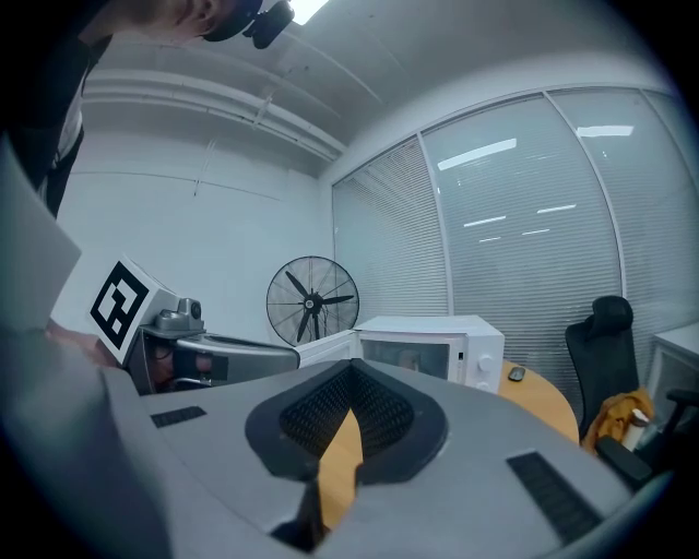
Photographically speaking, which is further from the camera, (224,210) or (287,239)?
(287,239)

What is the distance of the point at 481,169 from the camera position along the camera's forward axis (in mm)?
770

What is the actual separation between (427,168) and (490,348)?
4.063 feet

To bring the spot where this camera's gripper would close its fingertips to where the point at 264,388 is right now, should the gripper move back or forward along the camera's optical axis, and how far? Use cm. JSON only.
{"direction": "back", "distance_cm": 4.7}

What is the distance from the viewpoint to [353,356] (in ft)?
1.642

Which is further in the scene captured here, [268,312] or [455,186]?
[268,312]

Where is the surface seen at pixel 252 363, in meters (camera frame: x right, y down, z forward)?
(-0.079, 0.068, 0.114)

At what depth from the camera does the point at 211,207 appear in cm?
112.5

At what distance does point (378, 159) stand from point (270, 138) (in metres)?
1.393

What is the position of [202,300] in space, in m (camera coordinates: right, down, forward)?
(-1.168, 0.172, 1.041)

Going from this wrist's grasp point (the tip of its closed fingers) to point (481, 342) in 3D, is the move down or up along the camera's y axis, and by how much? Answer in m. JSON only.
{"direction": "down", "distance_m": 0.105}

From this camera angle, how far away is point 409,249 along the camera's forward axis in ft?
3.772

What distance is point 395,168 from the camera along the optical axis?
47.82 inches

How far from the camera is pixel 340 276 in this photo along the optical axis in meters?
1.321

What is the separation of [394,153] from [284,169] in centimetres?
124.9

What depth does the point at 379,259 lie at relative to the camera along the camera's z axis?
1324 mm

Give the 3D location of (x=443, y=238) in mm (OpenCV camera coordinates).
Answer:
(599, -260, 963)

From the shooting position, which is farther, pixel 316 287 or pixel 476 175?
pixel 316 287

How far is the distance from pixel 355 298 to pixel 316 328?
42.6 centimetres

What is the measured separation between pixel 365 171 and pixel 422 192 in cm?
66.7

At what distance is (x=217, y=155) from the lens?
3.716 feet

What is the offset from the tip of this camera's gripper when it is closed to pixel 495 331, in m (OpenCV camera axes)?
(0.393, 0.087, 0.240)

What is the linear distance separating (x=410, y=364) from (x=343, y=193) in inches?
65.57

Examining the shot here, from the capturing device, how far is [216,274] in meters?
1.140

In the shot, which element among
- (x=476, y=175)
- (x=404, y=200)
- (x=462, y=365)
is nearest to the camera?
(x=462, y=365)

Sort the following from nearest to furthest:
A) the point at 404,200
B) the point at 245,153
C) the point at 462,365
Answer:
the point at 462,365 → the point at 404,200 → the point at 245,153

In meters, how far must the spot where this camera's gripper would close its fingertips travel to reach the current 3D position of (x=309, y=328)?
1.366
